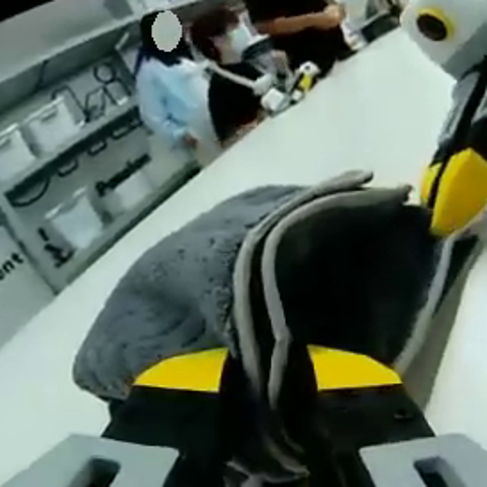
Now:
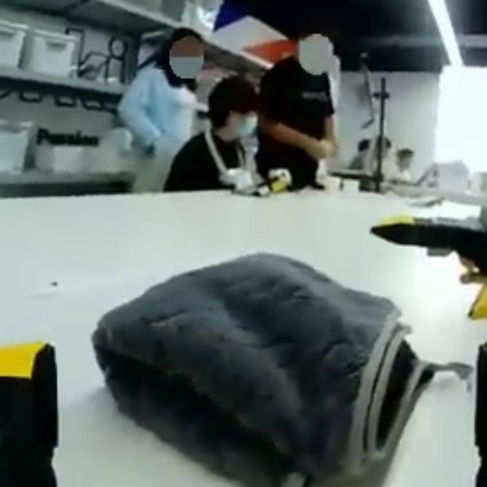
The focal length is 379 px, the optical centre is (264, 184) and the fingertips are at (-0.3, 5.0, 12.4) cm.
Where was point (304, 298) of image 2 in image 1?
[181, 252]
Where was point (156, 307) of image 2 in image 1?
[92, 337]
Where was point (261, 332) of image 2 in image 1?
[168, 313]
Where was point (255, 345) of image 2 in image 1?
[163, 331]
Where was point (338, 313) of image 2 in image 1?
[205, 250]
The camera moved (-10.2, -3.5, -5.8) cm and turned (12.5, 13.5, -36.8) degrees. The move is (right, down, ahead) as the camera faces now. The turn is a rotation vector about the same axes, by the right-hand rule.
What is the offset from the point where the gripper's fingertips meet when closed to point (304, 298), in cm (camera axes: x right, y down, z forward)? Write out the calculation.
Match in image 1: (181, 252)
Lens distortion: small
Corrected for the turn = (181, 252) rotated by (-12.5, -13.5, 36.8) degrees = (22, 242)
Shift in x = 22 - 304 = -282 px
Pixels from centre = 22 - 264 = -242 px
Depth = (focal length * move right - pixels from centre * move ahead) / shift = (379 * (-10.2) - (-242) * (-5.8)) / (-282) = (-3865.8 - 1403.6) / (-282) = -5269.4 / (-282) = 18.7 cm
Right of the camera ~ 2.0 cm
Down from the camera ~ 5.8 cm
From the fingertips = (right, down, depth) - fingertips = (2.0, 5.8, 18.7) - (-0.3, 5.0, 12.4) = (2.3, 0.8, 6.3) cm
If I closed now, would that point be between the fingertips? no
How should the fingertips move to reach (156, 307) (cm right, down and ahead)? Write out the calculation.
Match in image 1: (92, 337)
Lens distortion: too large to triangulate
Estimated depth ~ 18.4 cm
Right of the camera ~ -5.6 cm
Down from the camera ~ 6.4 cm
From the fingertips = (right, down, depth) - fingertips = (-5.6, 6.4, 18.4) - (-0.3, 5.0, 12.4) = (-5.3, 1.4, 6.0) cm
If I closed now, would that point be between the fingertips? no
